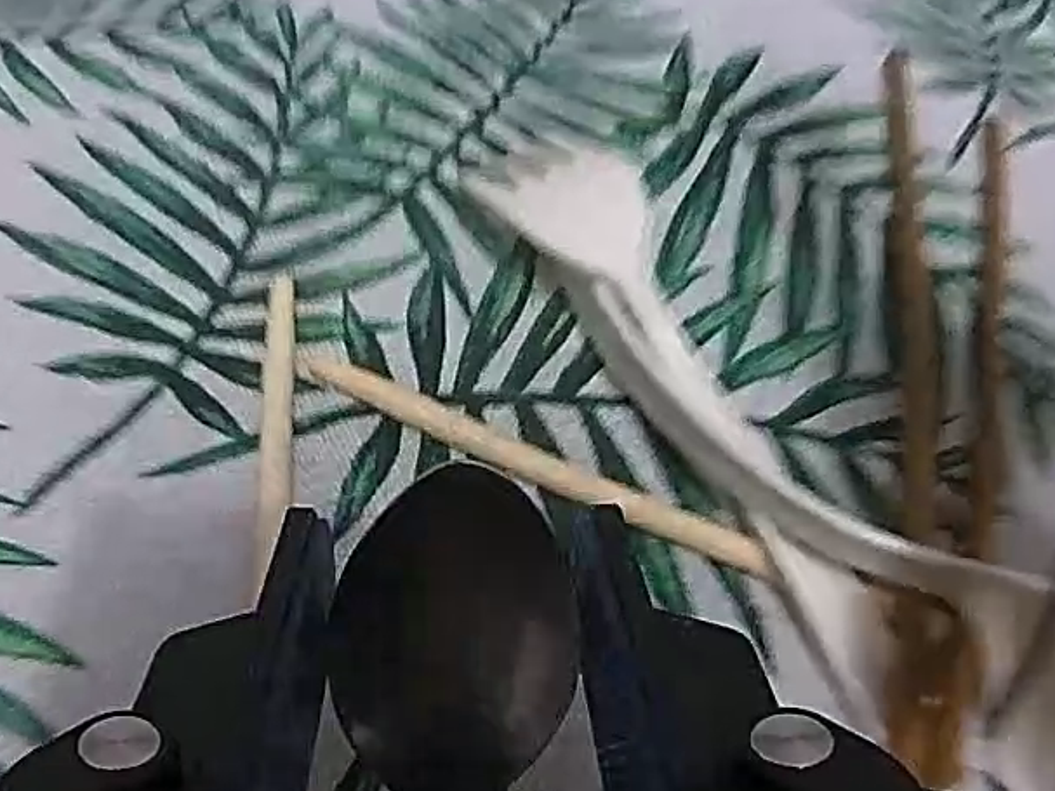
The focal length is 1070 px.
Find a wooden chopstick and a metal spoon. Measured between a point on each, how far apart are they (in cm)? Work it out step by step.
Wooden chopstick: pixel (329, 374), depth ≈ 18.4 cm
Metal spoon: pixel (454, 609), depth ≈ 12.2 cm
Offset in the image plane ≈ 3.1 cm
Depth offset = 18.4 − 12.2 = 6.2 cm
Straight-line distance = √(offset in the image plane² + depth offset²) = √(3.1² + 6.2²) = 6.9 cm
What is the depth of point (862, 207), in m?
0.223
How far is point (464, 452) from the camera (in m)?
0.180
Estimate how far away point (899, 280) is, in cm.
21.3
